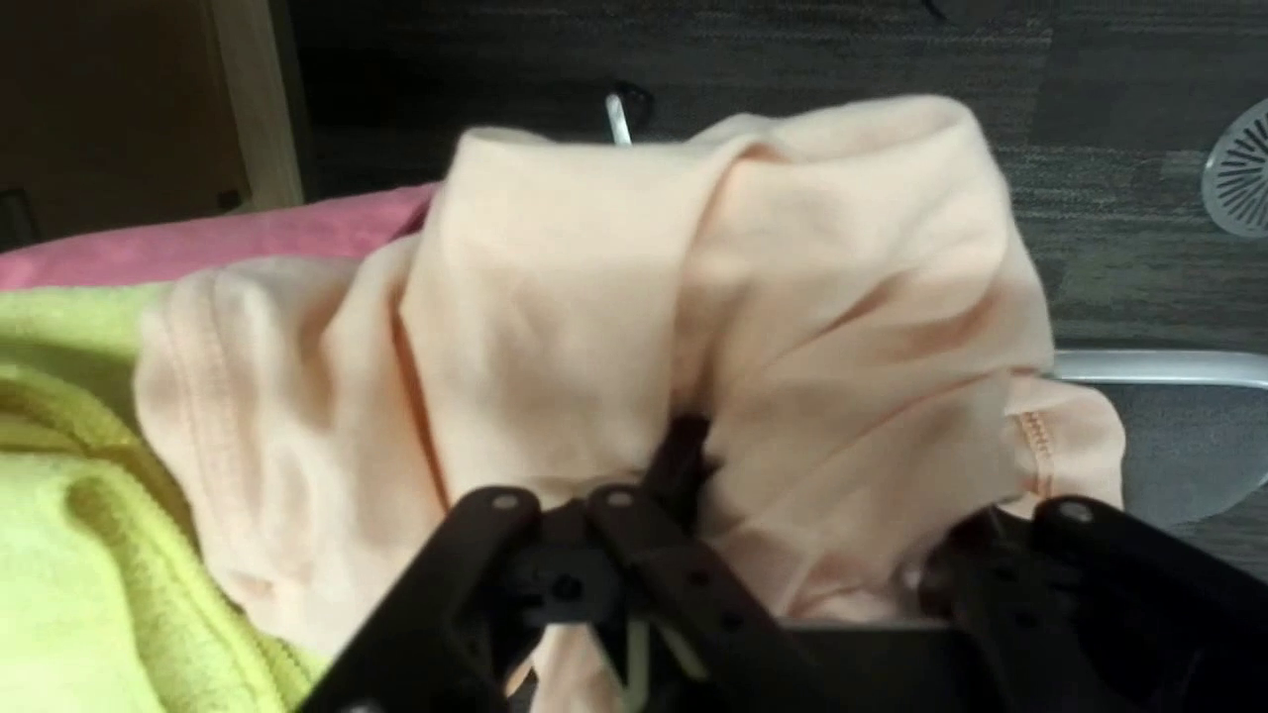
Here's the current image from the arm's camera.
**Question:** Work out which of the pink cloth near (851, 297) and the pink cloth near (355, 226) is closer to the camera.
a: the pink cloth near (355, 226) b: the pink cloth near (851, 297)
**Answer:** b: the pink cloth near (851, 297)

